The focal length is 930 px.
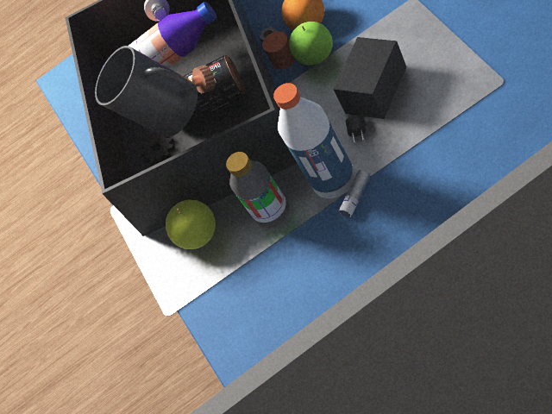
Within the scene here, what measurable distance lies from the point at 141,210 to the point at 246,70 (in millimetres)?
297

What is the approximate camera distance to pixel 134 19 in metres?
1.517

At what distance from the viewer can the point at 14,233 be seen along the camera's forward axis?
2607 mm

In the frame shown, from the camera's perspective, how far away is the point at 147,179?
1257mm

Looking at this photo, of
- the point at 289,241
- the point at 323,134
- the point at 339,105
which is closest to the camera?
the point at 323,134

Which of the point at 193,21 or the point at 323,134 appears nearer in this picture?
the point at 323,134

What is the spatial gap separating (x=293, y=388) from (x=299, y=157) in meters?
0.409

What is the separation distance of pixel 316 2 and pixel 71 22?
39.6 cm

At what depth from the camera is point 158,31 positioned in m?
1.383

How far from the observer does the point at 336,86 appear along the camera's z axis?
128.5cm

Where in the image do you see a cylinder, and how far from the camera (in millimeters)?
(278, 50), 1390 millimeters

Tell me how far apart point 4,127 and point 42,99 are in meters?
0.144

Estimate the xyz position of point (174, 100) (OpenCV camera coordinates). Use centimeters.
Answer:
(-13.7, -14.4, 125.6)

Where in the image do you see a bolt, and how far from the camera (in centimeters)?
(156,9), 140.0 centimeters

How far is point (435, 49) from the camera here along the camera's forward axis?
52.55 inches

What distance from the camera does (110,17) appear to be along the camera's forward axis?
1.501 m

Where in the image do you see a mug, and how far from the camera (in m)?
(146, 91), 1.228 m

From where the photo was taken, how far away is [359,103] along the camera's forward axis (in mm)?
1293

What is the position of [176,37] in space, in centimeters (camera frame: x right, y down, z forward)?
(-14.7, -25.1, 137.4)

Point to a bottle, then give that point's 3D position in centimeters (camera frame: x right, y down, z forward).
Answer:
(313,143), at (4.7, -7.9, 116.4)
